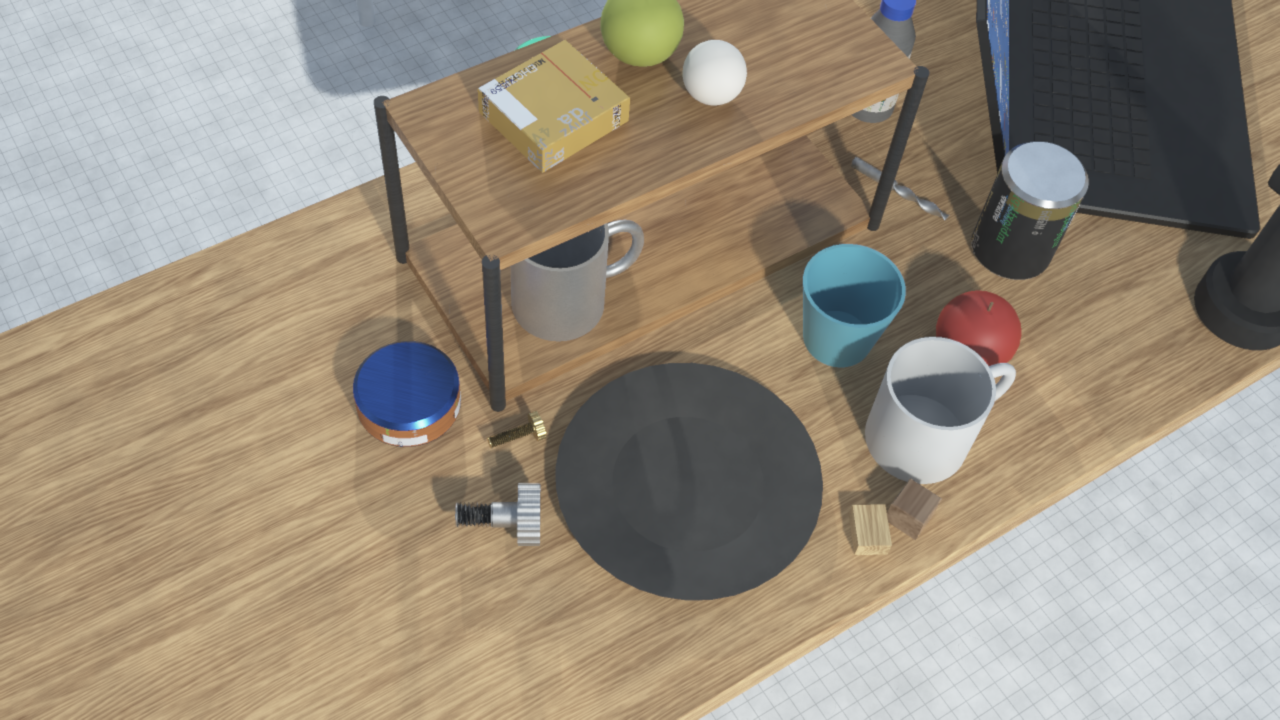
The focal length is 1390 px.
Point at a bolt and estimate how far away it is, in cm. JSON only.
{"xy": [520, 431], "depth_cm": 112.0}
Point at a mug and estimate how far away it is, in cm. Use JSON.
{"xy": [934, 397], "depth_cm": 117.1}
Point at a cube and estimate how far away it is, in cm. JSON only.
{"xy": [913, 509], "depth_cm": 108.7}
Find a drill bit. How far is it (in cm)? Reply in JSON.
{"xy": [898, 188], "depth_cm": 129.4}
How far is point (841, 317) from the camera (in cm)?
121.5
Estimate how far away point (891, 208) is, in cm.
129.0
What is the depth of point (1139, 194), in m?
1.30
